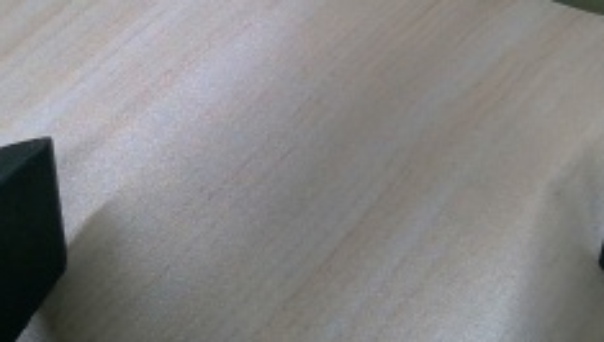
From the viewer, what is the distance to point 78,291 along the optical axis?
9.5 cm

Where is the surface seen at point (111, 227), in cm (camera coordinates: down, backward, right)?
(1.0, -9.9, -3.4)

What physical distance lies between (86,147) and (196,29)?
0.033m

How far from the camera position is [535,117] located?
111 mm

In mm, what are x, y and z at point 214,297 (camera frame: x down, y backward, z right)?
(21, -96, -15)

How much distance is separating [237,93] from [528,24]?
64mm

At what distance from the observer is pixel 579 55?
11.6 centimetres

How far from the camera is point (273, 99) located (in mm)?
110

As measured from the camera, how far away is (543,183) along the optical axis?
105mm

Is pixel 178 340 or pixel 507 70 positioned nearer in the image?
pixel 178 340

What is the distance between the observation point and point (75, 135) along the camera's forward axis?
0.347 ft

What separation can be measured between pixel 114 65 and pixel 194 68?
16mm

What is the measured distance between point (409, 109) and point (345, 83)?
0.045 ft

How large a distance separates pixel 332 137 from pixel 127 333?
0.164ft

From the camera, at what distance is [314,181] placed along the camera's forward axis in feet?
0.341

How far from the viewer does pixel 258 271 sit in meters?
0.098

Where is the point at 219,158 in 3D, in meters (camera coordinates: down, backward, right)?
(-0.003, -0.105, -0.016)

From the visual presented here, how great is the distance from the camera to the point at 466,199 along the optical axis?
0.341ft

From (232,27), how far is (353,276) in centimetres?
5.7
